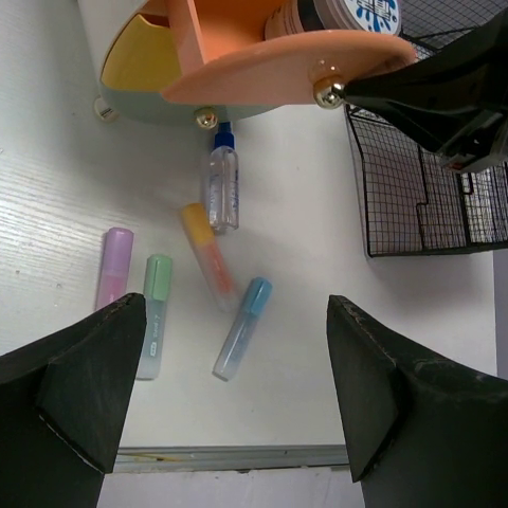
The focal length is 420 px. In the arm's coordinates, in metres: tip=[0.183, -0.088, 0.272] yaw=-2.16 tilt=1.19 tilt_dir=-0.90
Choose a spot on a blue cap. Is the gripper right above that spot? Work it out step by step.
Blue cap: pixel (258, 293)
Where the gripper would land: (62, 325)
Gap right in the picture ≈ 0.198 m
Gap up in the picture ≈ 0.040 m
Picture right, in the arm's axes = (cos(yaw), sin(yaw)) = (cos(-2.16), sin(-2.16)) = (-0.556, -0.831)
Picture up, in the arm's axes = (-sin(yaw), cos(yaw)) = (0.831, -0.556)
Move = gap right × picture right + gap up × picture up = 0.198 × (-0.556, -0.831) + 0.040 × (0.831, -0.556) = (-0.077, -0.187) m
New position = tip + move = (0.183, -0.088) + (-0.077, -0.187) = (0.106, -0.275) m
Distance to move = √((-0.077)² + (-0.187)²) = 0.202 m
Lined up (within 0.02 m)? 0.202 ≥ 0.02, so no
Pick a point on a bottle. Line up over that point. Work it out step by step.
Bottle: pixel (220, 180)
Where the gripper would land: (62, 325)
Gap right in the picture ≈ 0.142 m
Gap up in the picture ≈ 0.159 m
Picture right, in the arm's axes = (cos(yaw), sin(yaw)) = (cos(-2.16), sin(-2.16)) = (-0.556, -0.831)
Picture up, in the arm's axes = (-sin(yaw), cos(yaw)) = (0.831, -0.556)
Move = gap right × picture right + gap up × picture up = 0.142 × (-0.556, -0.831) + 0.159 × (0.831, -0.556) = (0.053, -0.206) m
New position = tip + move = (0.183, -0.088) + (0.053, -0.206) = (0.236, -0.294) m
Distance to move = √(0.053² + (-0.206)²) = 0.213 m
Already lined up (within 0.02 m)? 0.213 ≥ 0.02, so no
